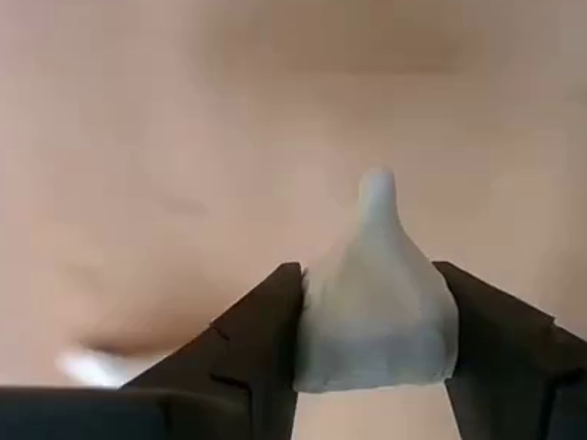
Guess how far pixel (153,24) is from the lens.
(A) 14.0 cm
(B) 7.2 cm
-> (A)
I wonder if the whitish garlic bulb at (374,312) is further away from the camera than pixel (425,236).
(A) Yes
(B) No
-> (B)
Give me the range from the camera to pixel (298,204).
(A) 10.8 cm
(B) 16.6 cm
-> (B)
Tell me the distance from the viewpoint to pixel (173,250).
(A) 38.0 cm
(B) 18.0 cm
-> (B)
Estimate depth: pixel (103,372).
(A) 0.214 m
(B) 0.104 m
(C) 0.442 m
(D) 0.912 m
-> (A)
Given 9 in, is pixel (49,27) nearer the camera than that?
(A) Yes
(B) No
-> (A)
